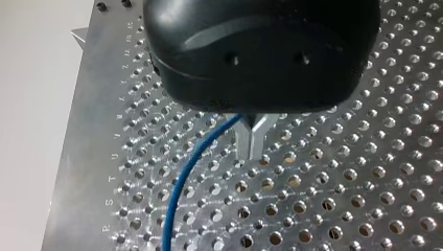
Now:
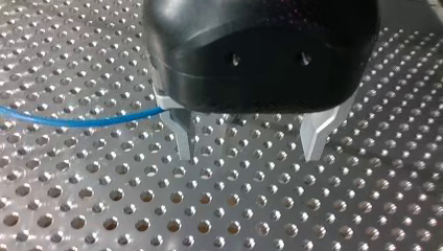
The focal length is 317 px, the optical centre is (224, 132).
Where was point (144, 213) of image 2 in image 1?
out of view
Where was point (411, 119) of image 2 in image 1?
out of view
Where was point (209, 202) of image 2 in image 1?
out of view
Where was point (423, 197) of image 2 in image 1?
out of view
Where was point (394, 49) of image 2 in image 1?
out of view
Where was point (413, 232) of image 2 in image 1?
out of view
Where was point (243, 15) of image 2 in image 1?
moved
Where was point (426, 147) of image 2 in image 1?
out of view
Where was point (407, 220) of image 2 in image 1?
out of view
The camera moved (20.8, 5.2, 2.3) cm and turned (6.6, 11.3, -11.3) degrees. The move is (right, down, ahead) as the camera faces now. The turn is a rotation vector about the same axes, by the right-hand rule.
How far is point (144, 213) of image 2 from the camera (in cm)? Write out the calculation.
In image 1: out of view, so can't triangulate
Estimated depth ≈ 21.4 cm
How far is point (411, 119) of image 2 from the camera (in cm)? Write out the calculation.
In image 1: out of view, so can't triangulate
Estimated depth ≈ 30.2 cm
